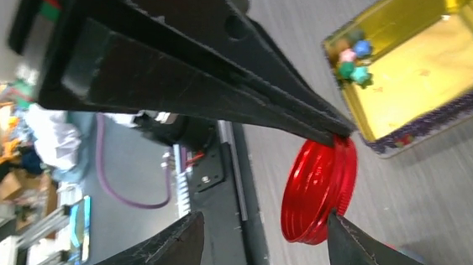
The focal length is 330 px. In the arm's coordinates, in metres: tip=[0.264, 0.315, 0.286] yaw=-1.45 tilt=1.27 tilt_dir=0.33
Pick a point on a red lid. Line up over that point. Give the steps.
Red lid: pixel (307, 190)
Going straight down, the gripper lands at: (299, 232)
Error right in the image ≈ 0.001 m
Error up in the image ≈ 0.026 m
Image right, in the arm's axes = (cos(yaw), sin(yaw)) = (cos(-1.45), sin(-1.45)) = (0.121, -0.993)
Image up, in the arm's axes = (-sin(yaw), cos(yaw)) = (0.993, 0.121)
Move = error right × image right + error up × image up = 0.001 × (0.121, -0.993) + 0.026 × (0.993, 0.121) = (0.026, 0.002) m
New position = tip + move = (0.264, 0.315) + (0.026, 0.002) = (0.290, 0.317) m
Length of the move = √(0.026² + 0.002²) = 0.026 m
Lined up to begin with (within 0.02 m)? 0.026 ≥ 0.02, so no
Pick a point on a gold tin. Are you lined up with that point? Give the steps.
Gold tin: pixel (447, 58)
Going straight down, the gripper lands at: (299, 232)
Error right in the image ≈ 0.085 m
Error up in the image ≈ 0.235 m
Image right, in the arm's axes = (cos(yaw), sin(yaw)) = (cos(-1.45), sin(-1.45)) = (0.121, -0.993)
Image up, in the arm's axes = (-sin(yaw), cos(yaw)) = (0.993, 0.121)
Move = error right × image right + error up × image up = 0.085 × (0.121, -0.993) + 0.235 × (0.993, 0.121) = (0.244, -0.056) m
New position = tip + move = (0.264, 0.315) + (0.244, -0.056) = (0.508, 0.259) m
Length of the move = √(0.244² + (-0.056)²) = 0.250 m
Lined up (within 0.02 m)? 0.250 ≥ 0.02, so no
